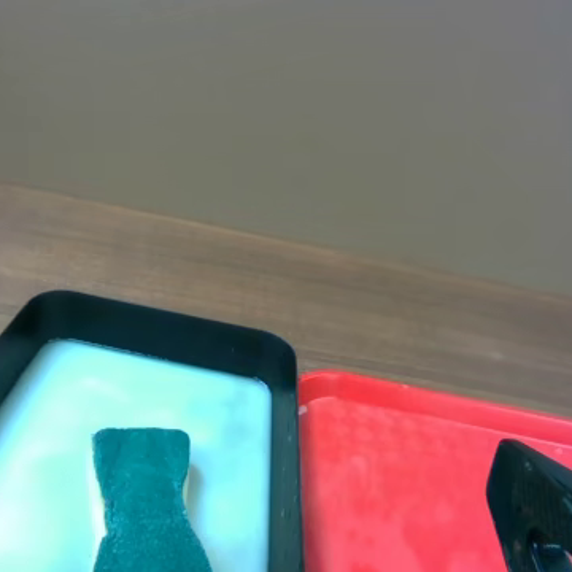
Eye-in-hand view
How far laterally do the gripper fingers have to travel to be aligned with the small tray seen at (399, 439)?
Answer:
The left-right offset of the small tray seen at (399, 439) with respect to the end effector is 0.116 metres right.
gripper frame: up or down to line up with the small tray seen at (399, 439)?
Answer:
To aim directly at the small tray seen at (399, 439), the end effector must shift, in its own frame, down.
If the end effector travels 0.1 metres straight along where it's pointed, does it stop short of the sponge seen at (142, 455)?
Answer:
yes
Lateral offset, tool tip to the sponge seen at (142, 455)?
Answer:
The lateral move that lines the hand up with the sponge seen at (142, 455) is 0.047 metres left.
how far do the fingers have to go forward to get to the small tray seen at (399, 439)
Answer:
To be level with the small tray seen at (399, 439), the gripper must still advance 0.204 metres.
